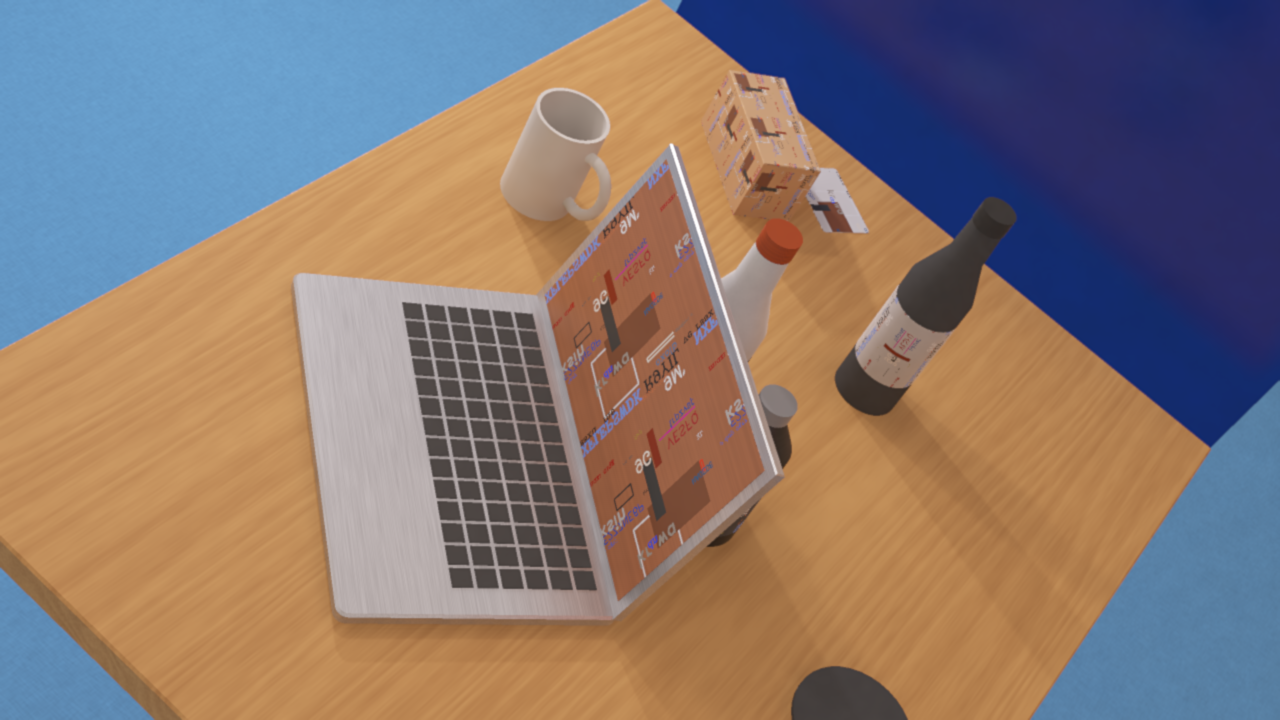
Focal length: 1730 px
Input: Give me the depth of the card at (834, 204). Report lengths in m.
Output: 1.68 m
Input: Work out how much farther the mug at (557, 158) lies from the camera than the point at (250, 428) does. Report lengths in m.
Output: 0.21 m
Input: Depth to the bottle at (921, 314), please. Report lengths in m.
Output: 1.42 m
